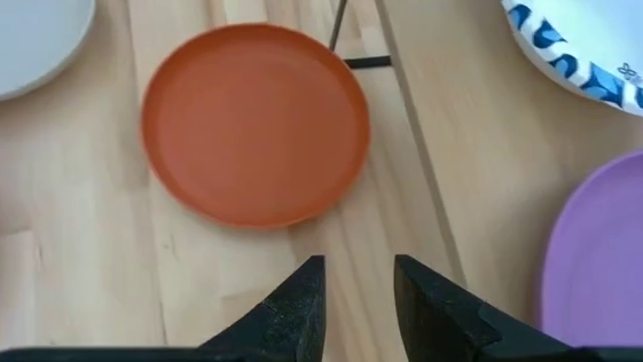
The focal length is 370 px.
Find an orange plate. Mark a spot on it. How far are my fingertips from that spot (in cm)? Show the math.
Where the fingertips would meet: pixel (365, 269), depth ≈ 10.9 cm
Orange plate: pixel (257, 124), depth ≈ 34.7 cm
Ahead = object depth − fingertip depth = 34.7 − 10.9 = 23.8 cm
Right of the fingertips ≈ -7.7 cm
Down from the fingertips ≈ -9.4 cm
Distance = √(ahead² + right² + down²) = √(23.8² + (-7.7)² + (-9.4)²) = 26.7 cm
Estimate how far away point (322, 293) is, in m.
0.090
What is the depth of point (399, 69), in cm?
22.7
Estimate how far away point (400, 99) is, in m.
0.388
